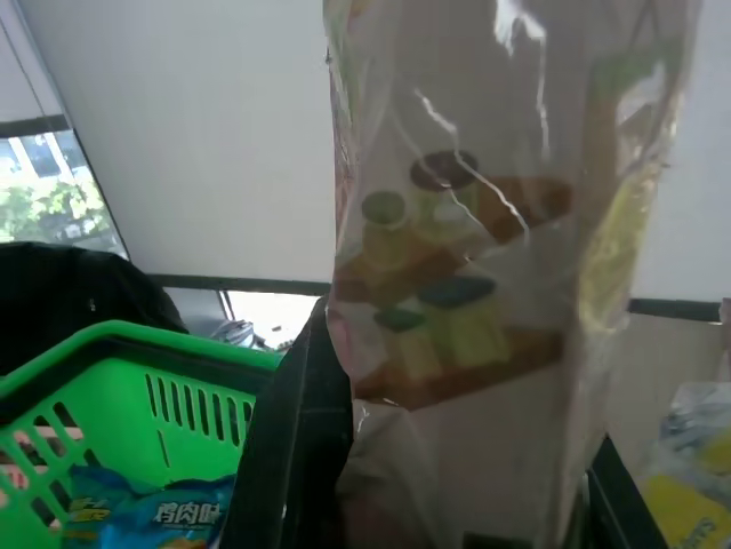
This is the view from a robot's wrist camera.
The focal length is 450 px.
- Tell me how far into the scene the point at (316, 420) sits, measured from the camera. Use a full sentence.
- Looking through the camera, the point at (316, 420) is about 62mm away.
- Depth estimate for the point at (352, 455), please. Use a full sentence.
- The point at (352, 455) lies at roughly 63mm from the camera.
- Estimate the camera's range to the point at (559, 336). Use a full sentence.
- The point at (559, 336) has a depth from the camera of 69mm.
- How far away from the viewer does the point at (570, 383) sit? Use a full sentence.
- The point at (570, 383) lies at roughly 69mm from the camera.
